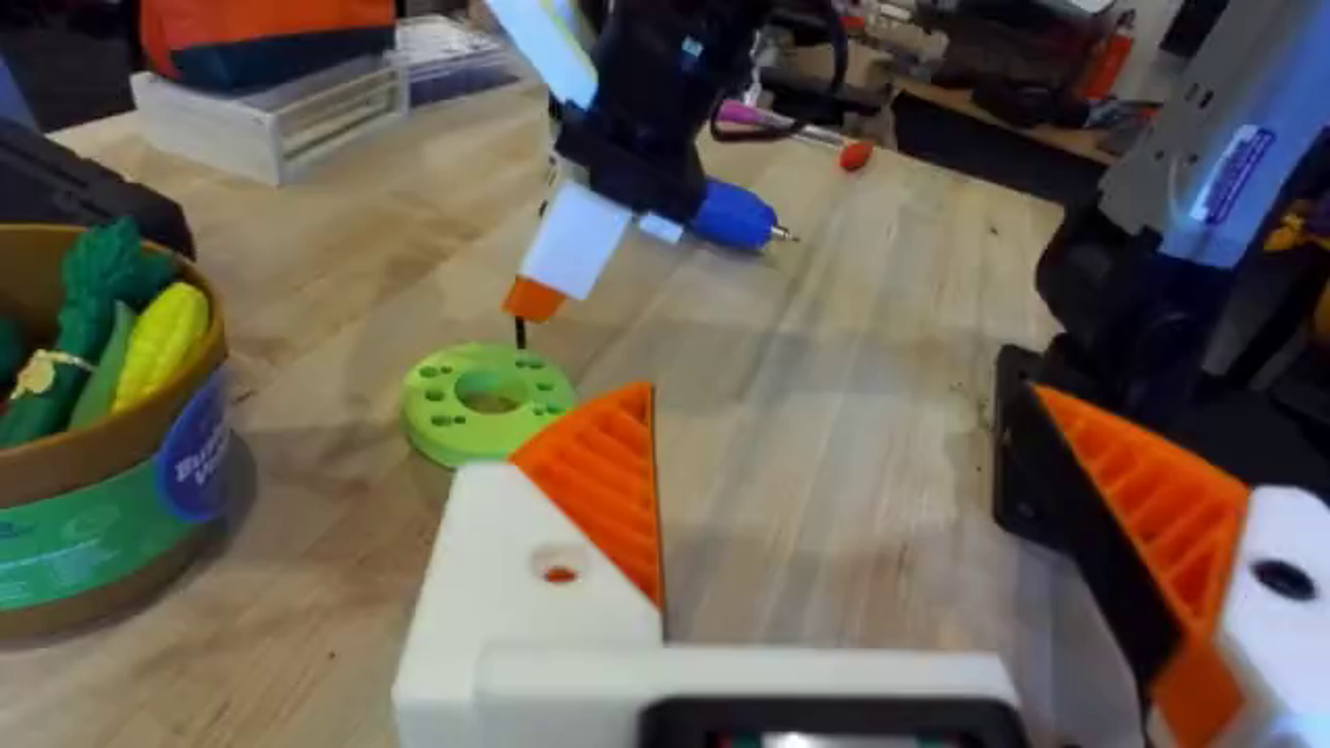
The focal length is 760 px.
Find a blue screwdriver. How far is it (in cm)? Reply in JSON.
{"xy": [728, 215], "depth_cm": 59.4}
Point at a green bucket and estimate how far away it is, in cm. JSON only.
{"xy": [104, 520], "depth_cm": 24.6}
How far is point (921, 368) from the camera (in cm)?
53.1
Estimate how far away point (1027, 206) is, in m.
0.84
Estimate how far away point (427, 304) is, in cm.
47.7
